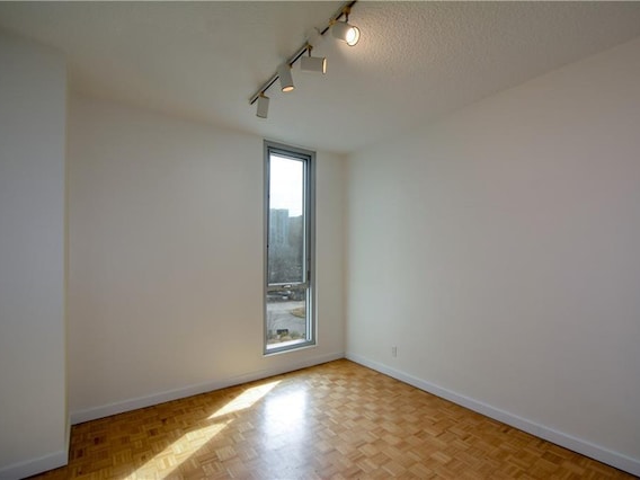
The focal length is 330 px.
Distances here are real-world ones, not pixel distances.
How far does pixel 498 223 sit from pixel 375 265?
1603 millimetres

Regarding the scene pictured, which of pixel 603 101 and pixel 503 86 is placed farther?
pixel 503 86

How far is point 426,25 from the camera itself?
1.94 meters

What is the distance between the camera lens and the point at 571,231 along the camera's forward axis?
91.6 inches

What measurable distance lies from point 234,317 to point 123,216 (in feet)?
4.89

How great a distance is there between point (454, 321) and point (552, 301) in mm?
899

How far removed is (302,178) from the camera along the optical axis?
4341mm

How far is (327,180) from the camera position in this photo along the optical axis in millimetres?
4413

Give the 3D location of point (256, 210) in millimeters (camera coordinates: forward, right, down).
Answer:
(3788, -729, -344)

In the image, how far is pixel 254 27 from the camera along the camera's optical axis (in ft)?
6.50

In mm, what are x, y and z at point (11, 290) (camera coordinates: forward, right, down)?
(2081, -1909, 312)

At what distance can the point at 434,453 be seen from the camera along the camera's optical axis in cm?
230

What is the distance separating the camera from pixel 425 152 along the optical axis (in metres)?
3.45

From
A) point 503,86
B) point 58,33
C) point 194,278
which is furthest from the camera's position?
point 194,278

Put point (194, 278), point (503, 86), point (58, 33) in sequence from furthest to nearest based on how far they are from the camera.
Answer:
point (194, 278) > point (503, 86) > point (58, 33)

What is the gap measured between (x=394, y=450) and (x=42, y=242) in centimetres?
278

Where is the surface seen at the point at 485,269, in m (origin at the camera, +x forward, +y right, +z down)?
(2.89, 1.48, 0.27)

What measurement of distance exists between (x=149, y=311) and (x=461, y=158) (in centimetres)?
332

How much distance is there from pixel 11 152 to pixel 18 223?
0.44m

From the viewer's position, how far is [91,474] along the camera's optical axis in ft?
7.02

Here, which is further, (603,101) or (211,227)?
(211,227)

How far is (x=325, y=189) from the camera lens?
439 centimetres

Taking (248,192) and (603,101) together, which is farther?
(248,192)
